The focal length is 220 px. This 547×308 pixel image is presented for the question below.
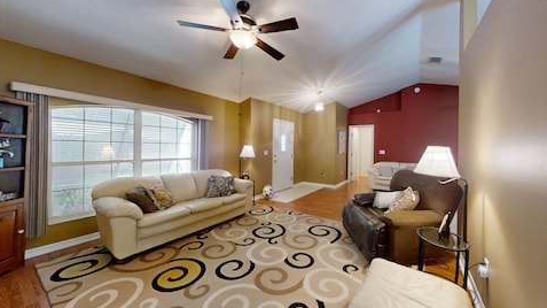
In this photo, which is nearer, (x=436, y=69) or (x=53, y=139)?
(x=53, y=139)

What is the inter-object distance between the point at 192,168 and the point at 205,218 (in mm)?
1401

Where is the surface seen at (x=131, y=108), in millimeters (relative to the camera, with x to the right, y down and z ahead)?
(-2003, -669, 3465)

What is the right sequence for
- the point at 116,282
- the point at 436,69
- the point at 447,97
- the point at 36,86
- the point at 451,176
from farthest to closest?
the point at 447,97 > the point at 436,69 > the point at 36,86 > the point at 116,282 > the point at 451,176

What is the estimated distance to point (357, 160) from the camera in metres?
8.43

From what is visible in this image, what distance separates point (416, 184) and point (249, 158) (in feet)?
10.8

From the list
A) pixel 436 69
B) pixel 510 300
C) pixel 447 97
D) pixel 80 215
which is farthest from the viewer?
pixel 447 97

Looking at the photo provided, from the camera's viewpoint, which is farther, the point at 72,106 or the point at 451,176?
the point at 72,106

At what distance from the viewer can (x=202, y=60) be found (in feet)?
10.7

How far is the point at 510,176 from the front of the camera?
1100 millimetres

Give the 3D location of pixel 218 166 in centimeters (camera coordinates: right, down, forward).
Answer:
(-103, 23, 462)

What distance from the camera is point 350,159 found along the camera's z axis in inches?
282

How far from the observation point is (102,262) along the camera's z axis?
260cm

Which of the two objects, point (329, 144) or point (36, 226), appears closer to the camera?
point (36, 226)

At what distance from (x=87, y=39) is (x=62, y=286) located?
2.45m

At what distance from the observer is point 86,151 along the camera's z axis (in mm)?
3204

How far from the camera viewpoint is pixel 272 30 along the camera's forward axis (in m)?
2.04

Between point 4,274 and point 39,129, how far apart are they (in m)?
1.42

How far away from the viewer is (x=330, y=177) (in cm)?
626

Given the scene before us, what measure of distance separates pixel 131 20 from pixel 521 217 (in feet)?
11.5

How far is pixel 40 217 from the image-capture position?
2774mm

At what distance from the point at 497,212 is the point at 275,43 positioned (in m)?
2.88

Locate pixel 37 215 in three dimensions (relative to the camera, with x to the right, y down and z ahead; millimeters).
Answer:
(-2503, 655, 2758)
